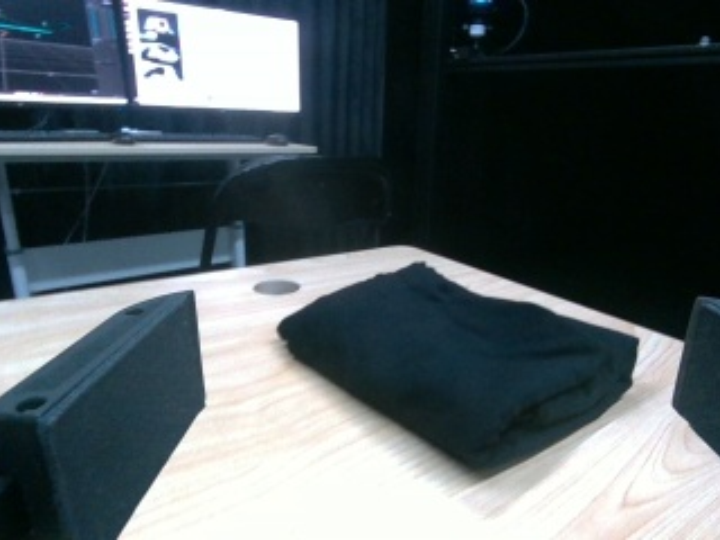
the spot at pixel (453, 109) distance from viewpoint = 152.4 centimetres
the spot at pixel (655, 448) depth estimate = 27.8 centimetres
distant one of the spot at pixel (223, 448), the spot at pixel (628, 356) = The spot at pixel (628, 356)
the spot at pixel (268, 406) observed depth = 31.5 centimetres
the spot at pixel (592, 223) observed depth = 117.4 centimetres
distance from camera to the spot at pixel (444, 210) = 160.1 centimetres
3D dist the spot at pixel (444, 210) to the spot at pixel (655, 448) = 136.1 centimetres
